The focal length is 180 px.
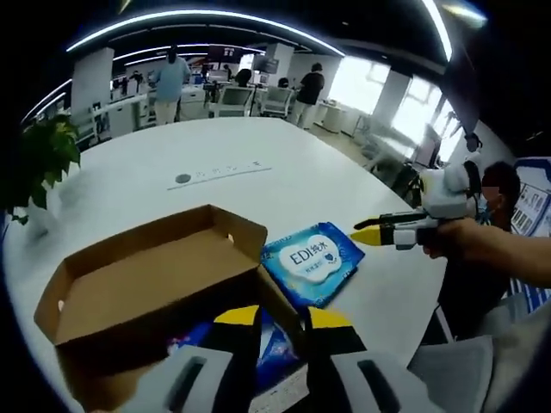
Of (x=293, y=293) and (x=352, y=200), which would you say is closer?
(x=293, y=293)

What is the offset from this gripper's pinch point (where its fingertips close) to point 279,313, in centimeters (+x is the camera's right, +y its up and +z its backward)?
(-0.2, -3.9, -4.2)

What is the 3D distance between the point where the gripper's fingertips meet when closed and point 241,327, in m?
0.047

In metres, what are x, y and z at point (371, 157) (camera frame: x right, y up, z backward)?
(1.154, 0.875, -2.083)

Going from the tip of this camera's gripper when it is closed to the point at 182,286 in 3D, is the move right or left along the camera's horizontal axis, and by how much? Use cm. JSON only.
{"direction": "left", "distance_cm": 9.3}

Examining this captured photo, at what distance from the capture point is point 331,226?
0.328 m

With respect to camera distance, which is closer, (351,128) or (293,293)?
(293,293)

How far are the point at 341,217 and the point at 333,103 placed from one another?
476.3 centimetres

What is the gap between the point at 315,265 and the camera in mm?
255

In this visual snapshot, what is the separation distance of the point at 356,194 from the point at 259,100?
3206 millimetres

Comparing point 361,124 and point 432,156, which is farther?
point 361,124

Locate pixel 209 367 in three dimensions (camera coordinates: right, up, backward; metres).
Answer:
(-0.028, -0.053, -0.047)

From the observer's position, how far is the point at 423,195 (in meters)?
0.202

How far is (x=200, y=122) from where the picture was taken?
2.366 ft

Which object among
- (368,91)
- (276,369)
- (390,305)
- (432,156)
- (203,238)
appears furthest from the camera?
(368,91)

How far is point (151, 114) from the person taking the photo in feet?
5.598

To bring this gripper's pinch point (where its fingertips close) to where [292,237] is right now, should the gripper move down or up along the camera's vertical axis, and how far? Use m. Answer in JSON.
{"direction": "up", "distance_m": 0.029}

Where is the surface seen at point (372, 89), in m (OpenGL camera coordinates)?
(2.194, 3.340, -3.184)

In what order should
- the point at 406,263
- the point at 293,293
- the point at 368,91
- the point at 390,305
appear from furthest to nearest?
the point at 368,91 → the point at 406,263 → the point at 390,305 → the point at 293,293

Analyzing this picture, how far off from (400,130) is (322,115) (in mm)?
1989

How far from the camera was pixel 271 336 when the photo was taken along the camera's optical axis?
160 mm

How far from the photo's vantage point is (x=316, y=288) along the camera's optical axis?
0.232 meters

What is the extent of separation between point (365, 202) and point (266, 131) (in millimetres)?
560

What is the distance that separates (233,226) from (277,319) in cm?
12.5

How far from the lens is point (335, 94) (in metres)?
3.904

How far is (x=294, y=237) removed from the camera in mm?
287

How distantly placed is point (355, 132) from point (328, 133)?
0.796 metres
